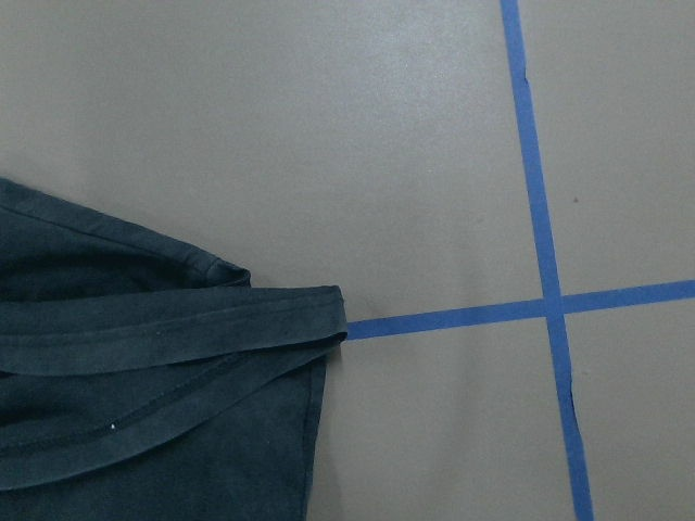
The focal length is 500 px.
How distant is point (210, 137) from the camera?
28.9 centimetres

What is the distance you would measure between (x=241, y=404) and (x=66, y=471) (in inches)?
3.87

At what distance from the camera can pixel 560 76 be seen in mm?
288

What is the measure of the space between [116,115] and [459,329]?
0.23 meters

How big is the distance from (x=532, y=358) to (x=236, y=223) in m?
0.18

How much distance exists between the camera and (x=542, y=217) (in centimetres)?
28.1

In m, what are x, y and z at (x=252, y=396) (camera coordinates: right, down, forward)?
(-0.051, 0.074, 0.268)

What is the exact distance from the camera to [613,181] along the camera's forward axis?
0.28m

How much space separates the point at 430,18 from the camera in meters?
0.29

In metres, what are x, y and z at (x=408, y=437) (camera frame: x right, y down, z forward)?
(0.033, 0.097, 0.272)

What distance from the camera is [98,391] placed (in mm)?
266

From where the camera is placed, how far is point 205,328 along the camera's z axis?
0.860ft

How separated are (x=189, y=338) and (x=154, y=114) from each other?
5.17 inches

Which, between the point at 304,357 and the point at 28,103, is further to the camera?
the point at 28,103

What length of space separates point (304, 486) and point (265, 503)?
0.071ft

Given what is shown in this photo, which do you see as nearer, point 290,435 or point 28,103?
point 290,435

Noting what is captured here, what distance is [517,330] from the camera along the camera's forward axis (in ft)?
0.91

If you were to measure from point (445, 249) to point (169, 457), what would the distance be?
186mm

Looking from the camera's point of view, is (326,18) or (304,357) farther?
(326,18)

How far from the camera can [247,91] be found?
0.29m

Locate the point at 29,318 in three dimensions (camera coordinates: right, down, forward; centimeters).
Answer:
(-17.0, 3.2, 26.8)
